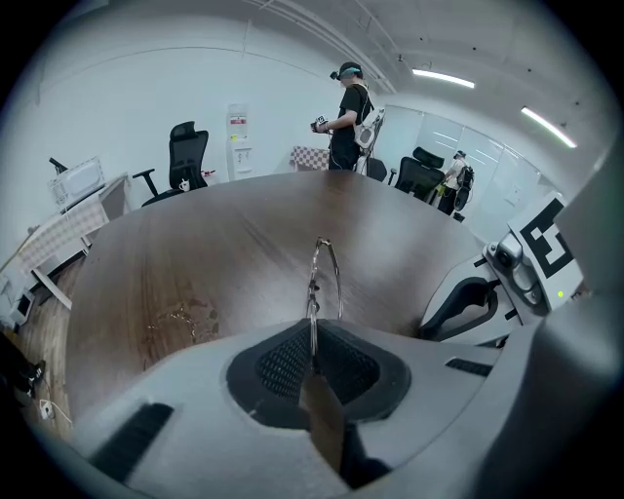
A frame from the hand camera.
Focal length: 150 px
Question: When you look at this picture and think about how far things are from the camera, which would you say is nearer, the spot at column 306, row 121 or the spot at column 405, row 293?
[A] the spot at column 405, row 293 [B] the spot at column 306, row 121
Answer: A

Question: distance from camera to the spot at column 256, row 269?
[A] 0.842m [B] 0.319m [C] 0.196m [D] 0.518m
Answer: C

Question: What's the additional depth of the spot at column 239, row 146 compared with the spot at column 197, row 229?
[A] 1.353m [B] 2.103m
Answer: A

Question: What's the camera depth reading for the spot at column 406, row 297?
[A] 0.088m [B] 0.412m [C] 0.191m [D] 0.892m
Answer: C

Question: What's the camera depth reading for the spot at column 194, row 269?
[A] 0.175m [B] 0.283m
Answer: A

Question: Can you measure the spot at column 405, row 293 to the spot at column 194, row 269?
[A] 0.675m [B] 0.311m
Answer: B

